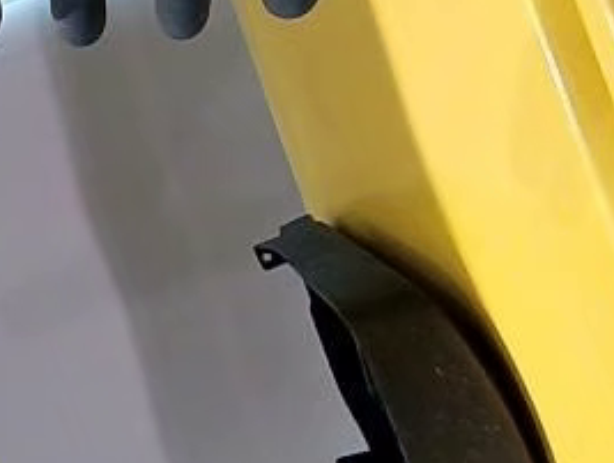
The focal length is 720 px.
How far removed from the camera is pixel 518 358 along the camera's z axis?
25.6 cm

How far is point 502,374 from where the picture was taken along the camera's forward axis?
0.915ft

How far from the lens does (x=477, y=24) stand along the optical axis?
0.182 meters

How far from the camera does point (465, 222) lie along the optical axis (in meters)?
0.252

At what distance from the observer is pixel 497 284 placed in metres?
0.245

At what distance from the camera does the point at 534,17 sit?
15.6cm
